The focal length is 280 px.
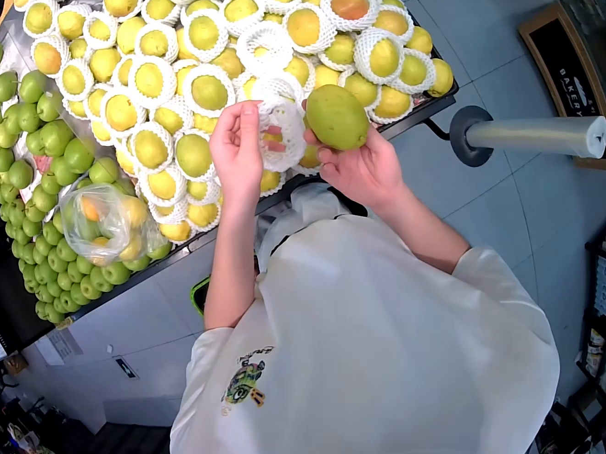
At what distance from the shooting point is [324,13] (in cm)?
35.4

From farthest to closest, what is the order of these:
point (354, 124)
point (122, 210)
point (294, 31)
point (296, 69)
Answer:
point (122, 210), point (296, 69), point (294, 31), point (354, 124)

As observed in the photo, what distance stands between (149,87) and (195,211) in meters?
0.264

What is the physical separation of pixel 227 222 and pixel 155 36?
0.357 m

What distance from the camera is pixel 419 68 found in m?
0.424

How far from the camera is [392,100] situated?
46.4 cm

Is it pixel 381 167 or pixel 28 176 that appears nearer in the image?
pixel 381 167

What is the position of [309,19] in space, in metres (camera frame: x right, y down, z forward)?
(0.017, -0.326, 0.358)

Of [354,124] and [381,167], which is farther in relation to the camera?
[381,167]

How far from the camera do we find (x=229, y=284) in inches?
15.59

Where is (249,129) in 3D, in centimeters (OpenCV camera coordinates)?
(-6.1, -11.1, 30.6)

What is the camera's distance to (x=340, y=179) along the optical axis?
33.5 cm

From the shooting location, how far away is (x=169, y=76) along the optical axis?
38.1 centimetres

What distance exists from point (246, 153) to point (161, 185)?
0.247 m

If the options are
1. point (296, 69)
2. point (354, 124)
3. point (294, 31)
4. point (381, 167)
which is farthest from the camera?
point (296, 69)

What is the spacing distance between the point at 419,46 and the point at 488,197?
129.5 cm

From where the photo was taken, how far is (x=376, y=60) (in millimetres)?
379

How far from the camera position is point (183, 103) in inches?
16.23

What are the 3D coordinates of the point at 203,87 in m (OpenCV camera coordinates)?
(-0.156, -0.220, 0.389)

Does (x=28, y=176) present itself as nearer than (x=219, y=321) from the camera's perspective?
No

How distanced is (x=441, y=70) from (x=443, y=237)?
1.012 feet

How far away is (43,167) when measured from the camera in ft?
1.633

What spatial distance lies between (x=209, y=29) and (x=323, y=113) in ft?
0.891
